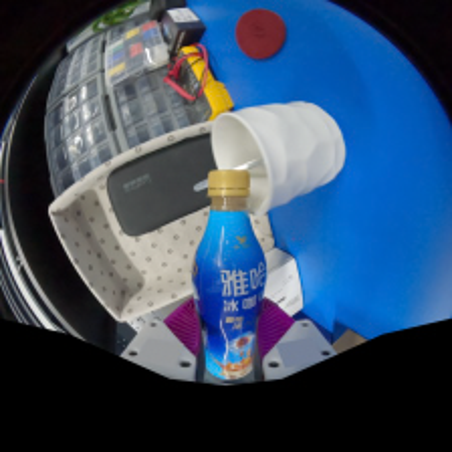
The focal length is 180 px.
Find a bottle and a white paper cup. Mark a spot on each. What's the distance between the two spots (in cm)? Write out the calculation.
Bottle: pixel (231, 283), depth ≈ 9.6 cm
White paper cup: pixel (283, 150), depth ≈ 9.2 cm
Offset in the image plane ≈ 8.2 cm
Depth offset = 9.6 - 9.2 = 0.4 cm
Straight-line distance = √(offset in the image plane² + depth offset²) = √(8.2² + 0.4²) = 8.2 cm
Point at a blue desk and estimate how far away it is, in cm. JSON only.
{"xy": [374, 202], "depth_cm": 11.6}
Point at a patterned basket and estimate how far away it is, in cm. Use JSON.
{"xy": [101, 239], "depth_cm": 27.9}
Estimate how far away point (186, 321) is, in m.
0.099
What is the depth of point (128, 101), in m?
0.245
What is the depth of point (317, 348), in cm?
6.3
